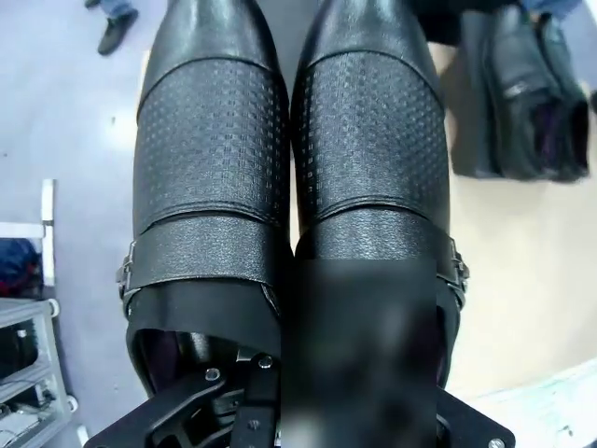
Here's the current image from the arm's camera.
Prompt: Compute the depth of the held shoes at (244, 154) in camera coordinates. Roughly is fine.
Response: about 12 centimeters

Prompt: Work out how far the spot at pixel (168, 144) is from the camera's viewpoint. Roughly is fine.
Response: about 12 centimeters

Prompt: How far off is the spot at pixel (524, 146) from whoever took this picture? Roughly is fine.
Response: about 35 centimeters

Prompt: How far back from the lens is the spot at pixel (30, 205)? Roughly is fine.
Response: about 130 centimeters

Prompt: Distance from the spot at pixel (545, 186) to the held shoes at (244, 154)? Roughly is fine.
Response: about 59 centimeters

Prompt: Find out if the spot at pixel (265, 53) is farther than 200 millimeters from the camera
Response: no

